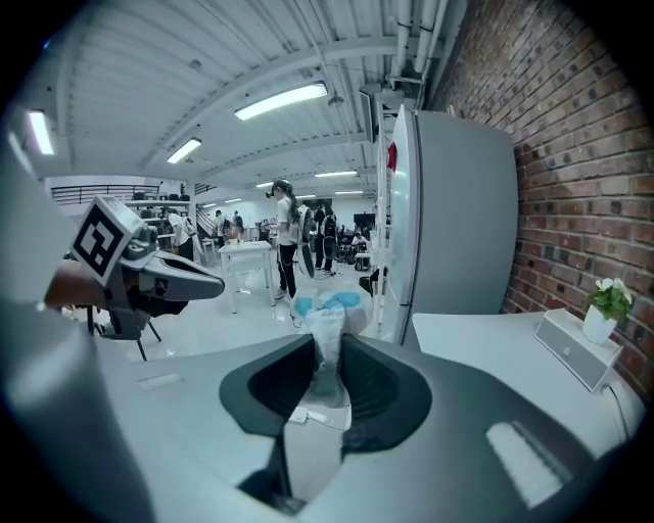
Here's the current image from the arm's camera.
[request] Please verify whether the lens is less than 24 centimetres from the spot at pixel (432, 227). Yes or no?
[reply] no
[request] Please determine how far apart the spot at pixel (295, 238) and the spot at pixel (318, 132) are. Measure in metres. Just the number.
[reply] 2.405
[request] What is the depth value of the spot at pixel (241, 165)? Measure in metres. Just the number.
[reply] 3.316
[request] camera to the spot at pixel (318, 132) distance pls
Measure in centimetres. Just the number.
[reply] 252.7
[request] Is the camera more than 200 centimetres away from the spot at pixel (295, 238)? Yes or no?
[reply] no
